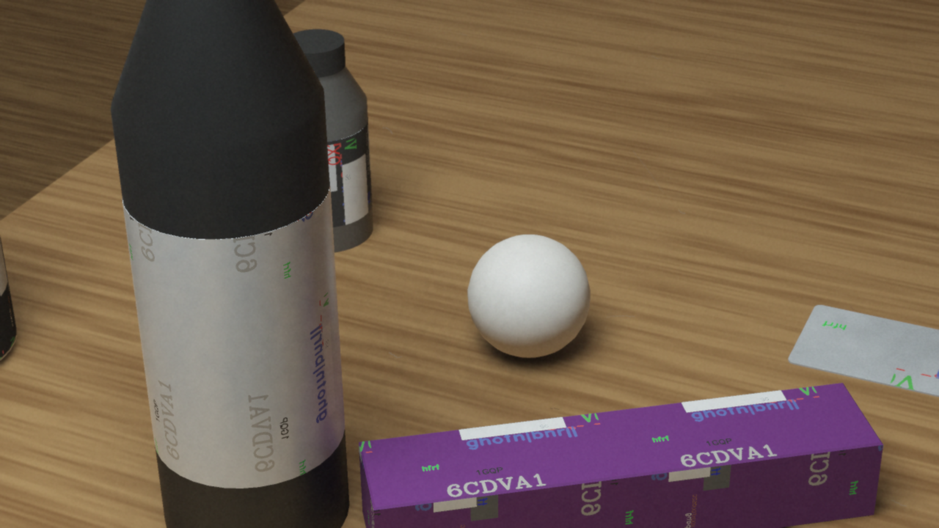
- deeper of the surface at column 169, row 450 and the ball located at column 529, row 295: the ball located at column 529, row 295
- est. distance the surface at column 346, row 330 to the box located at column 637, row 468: 20.4 centimetres
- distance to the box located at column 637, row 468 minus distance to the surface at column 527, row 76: -39.9 centimetres
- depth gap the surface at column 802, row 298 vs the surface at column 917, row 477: 12.2 centimetres
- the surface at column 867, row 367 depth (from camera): 79.6 centimetres
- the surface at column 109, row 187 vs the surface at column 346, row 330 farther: the surface at column 109, row 187
